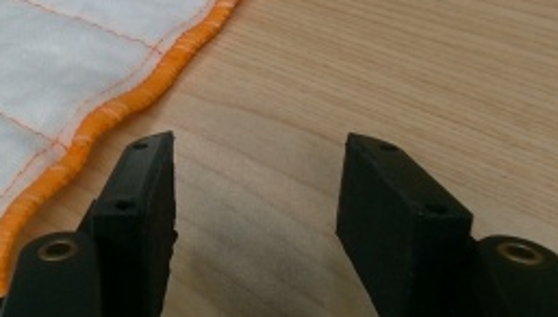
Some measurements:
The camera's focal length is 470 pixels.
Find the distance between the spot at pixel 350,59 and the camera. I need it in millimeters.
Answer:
149
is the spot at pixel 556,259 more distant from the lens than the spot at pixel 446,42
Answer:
no
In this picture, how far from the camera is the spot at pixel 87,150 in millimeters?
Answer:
125
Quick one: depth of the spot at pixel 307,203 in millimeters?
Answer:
124
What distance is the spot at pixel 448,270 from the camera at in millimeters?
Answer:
73
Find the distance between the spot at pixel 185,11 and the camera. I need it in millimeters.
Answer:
158
